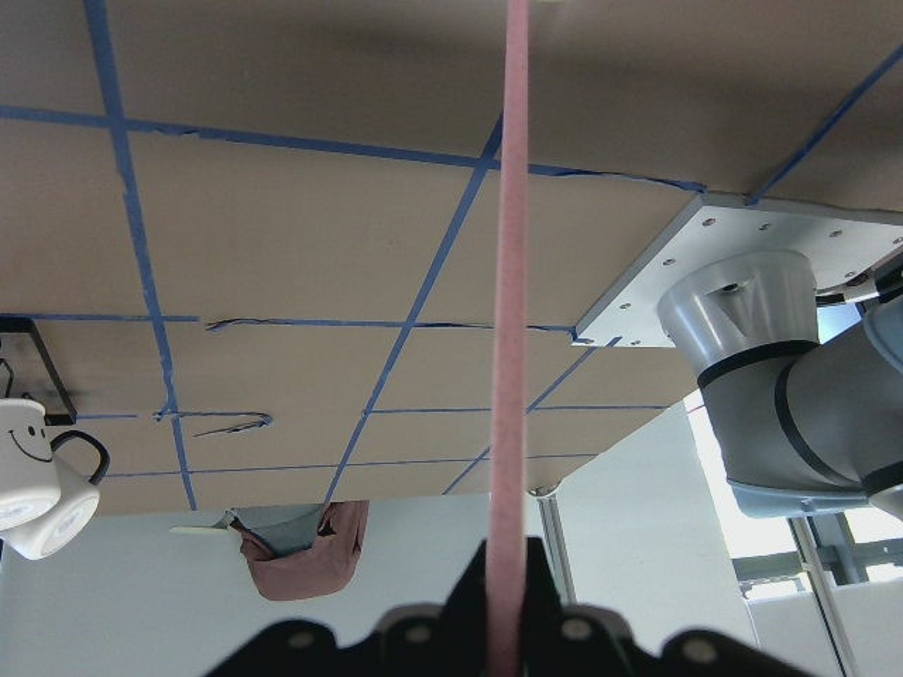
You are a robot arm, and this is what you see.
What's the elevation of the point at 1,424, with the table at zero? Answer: 3.6 inches.
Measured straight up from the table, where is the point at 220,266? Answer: 0.0 inches.
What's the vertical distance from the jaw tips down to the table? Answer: 11.9 inches.
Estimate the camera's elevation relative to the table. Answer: 12.5 inches.
